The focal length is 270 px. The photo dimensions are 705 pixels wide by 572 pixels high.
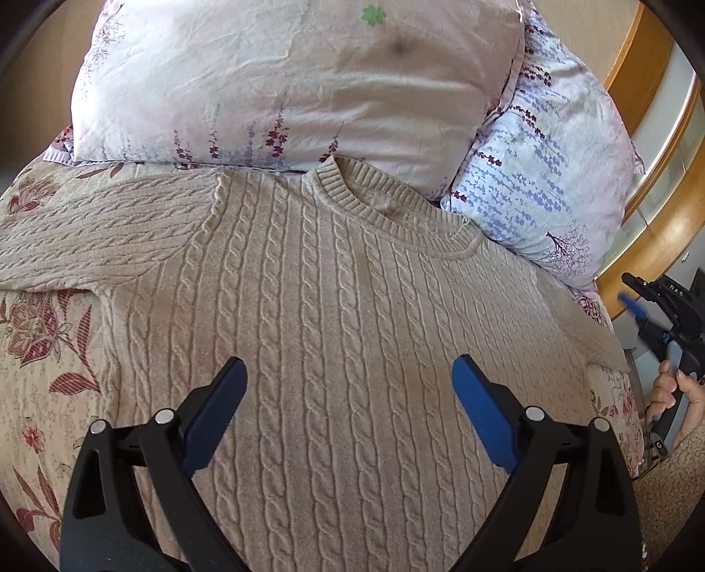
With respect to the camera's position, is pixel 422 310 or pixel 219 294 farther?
pixel 422 310

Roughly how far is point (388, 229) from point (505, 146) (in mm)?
194

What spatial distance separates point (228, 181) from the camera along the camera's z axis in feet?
0.729

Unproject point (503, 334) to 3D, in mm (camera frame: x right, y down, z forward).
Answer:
(155, 46, 241)

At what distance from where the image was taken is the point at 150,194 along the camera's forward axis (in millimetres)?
191

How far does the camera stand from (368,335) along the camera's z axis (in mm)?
187

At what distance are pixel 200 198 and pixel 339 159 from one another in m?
0.143

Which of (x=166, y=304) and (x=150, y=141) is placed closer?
(x=166, y=304)

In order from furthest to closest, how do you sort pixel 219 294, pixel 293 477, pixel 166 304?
pixel 219 294
pixel 166 304
pixel 293 477

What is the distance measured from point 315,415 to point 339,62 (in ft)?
0.880

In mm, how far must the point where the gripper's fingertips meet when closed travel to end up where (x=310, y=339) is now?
49

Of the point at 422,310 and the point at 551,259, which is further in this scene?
the point at 551,259

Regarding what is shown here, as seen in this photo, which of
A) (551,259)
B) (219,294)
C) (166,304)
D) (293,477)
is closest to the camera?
(293,477)

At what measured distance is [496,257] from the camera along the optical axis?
318mm

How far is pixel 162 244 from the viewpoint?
17.0 centimetres

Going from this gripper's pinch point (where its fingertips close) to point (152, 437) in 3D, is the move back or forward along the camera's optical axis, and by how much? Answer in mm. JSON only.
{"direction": "back", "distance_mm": 79}

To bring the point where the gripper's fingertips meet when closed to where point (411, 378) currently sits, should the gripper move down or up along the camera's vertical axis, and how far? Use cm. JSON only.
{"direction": "down", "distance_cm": 2.7}

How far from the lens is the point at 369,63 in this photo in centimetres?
17.7

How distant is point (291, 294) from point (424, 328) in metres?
0.107

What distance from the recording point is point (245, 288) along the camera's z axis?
177 millimetres

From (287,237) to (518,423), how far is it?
0.203 meters

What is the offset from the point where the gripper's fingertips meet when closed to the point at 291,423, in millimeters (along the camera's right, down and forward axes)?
(-33, 41, 7)

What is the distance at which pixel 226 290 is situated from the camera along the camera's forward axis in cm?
17.0

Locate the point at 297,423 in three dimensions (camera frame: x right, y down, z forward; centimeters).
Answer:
(-3.0, 7.6, 13.8)

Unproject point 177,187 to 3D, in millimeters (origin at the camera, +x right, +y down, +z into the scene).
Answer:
(-162, -96, 204)

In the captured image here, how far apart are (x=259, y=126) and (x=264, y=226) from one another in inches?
3.81

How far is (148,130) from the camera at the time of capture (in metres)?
0.177
